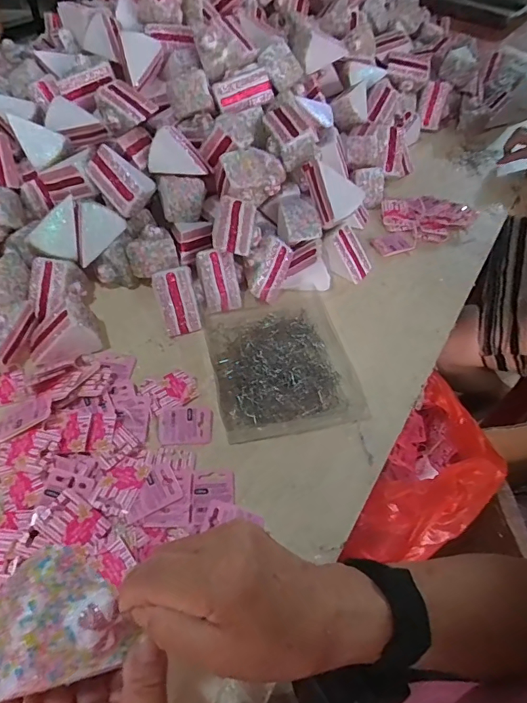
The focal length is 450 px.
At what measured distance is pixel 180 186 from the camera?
663mm

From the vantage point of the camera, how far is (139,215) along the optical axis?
711 mm

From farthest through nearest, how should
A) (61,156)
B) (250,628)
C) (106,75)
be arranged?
(106,75) > (61,156) > (250,628)

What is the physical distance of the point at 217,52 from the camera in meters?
0.75

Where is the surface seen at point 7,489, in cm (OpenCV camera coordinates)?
(-27.4, 14.7, 48.3)

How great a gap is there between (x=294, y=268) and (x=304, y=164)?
189mm

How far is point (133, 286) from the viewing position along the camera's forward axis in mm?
697

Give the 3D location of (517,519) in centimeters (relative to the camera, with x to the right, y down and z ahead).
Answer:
(46.6, 30.8, 82.8)

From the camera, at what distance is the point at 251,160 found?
66.3 centimetres

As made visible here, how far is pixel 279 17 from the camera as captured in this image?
0.97 meters

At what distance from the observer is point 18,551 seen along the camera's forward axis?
0.44 m

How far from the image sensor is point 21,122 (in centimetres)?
67.6

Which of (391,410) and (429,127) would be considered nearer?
(391,410)

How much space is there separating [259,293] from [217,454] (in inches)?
10.31

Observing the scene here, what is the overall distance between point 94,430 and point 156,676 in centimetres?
31.7

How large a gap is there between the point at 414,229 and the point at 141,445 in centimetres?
66.6

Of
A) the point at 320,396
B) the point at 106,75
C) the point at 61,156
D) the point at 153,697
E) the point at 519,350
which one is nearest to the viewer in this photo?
the point at 153,697

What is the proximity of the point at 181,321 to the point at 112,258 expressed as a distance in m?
0.14

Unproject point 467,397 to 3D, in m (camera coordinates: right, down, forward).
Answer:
(0.640, 0.143, 1.416)

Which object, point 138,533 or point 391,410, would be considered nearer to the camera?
point 138,533

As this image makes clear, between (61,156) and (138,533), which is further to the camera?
(61,156)

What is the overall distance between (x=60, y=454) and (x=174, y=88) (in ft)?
1.98

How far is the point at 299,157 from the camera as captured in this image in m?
0.71
